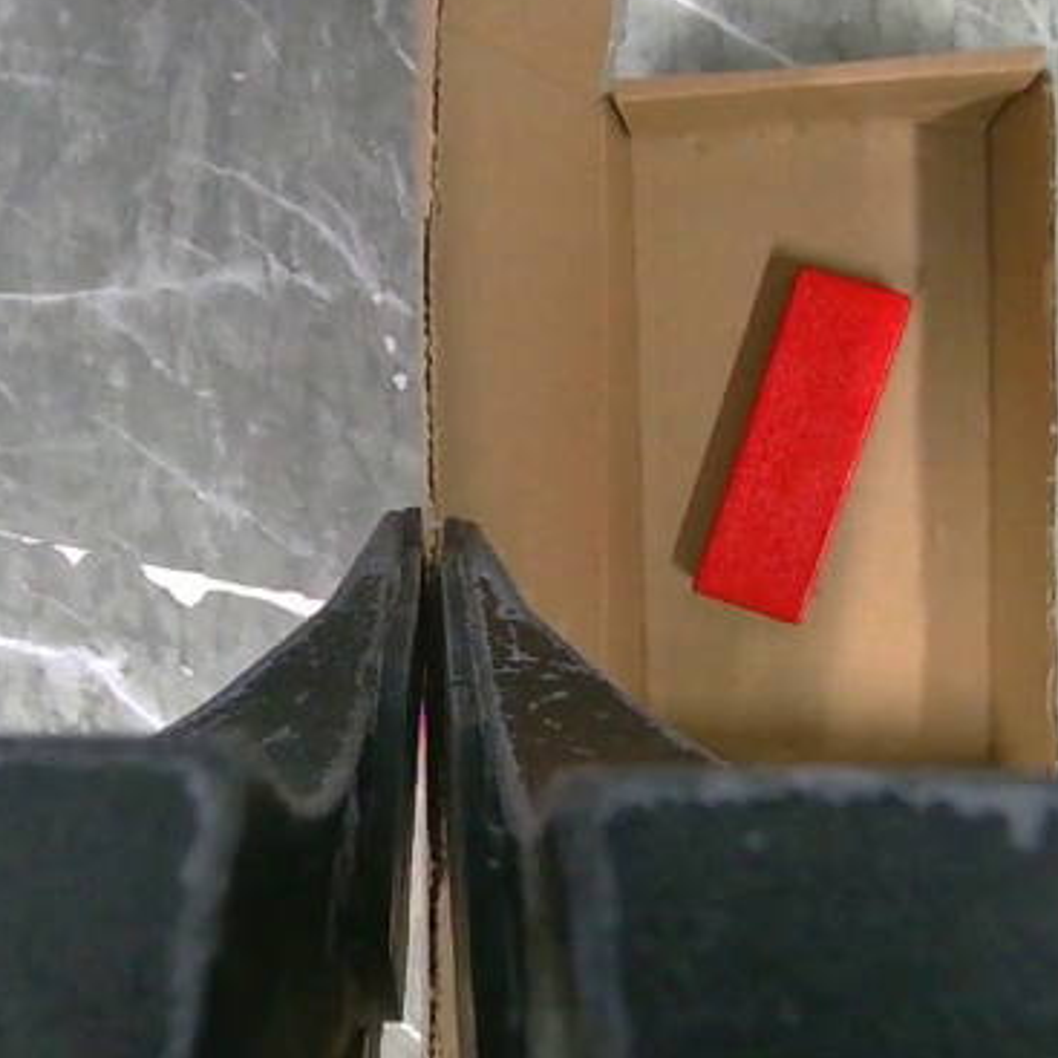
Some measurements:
**Question:** In terms of width, is the red rectangular block seen at 840,327 smaller than 40 millimeters? Return a boolean.
**Answer:** true

**Question:** To place the red rectangular block seen at 840,327 at the horizontal centre of the image, should we move it left or right?
**Answer:** left

